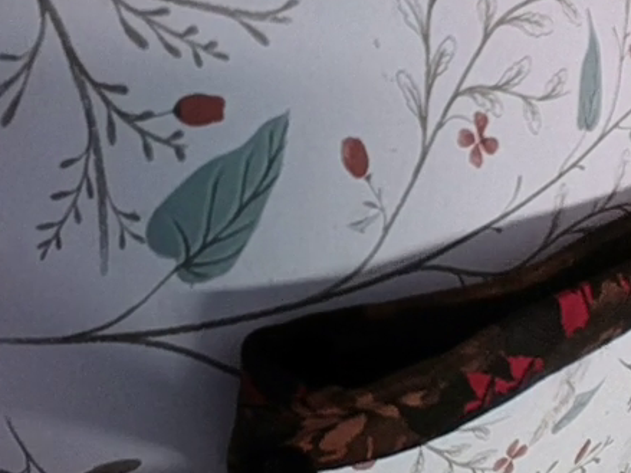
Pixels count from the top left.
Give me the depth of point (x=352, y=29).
roughly 8.6 cm
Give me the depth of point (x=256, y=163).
roughly 8.3 cm
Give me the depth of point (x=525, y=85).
roughly 10.9 cm
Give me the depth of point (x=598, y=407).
roughly 16.3 cm
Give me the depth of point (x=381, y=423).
roughly 9.9 cm
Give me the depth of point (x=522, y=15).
roughly 10.5 cm
